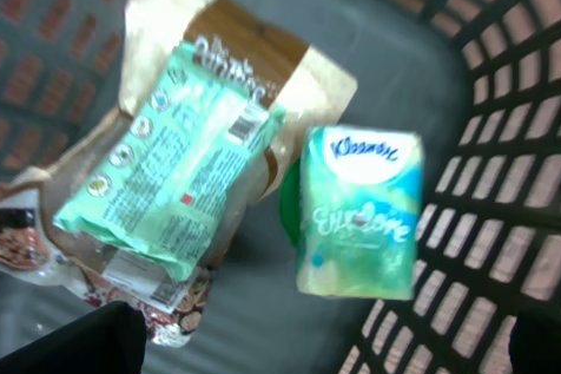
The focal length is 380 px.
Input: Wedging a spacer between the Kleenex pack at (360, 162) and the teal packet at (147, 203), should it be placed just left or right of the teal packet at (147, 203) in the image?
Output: right
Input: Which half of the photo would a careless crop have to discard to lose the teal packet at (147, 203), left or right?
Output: left
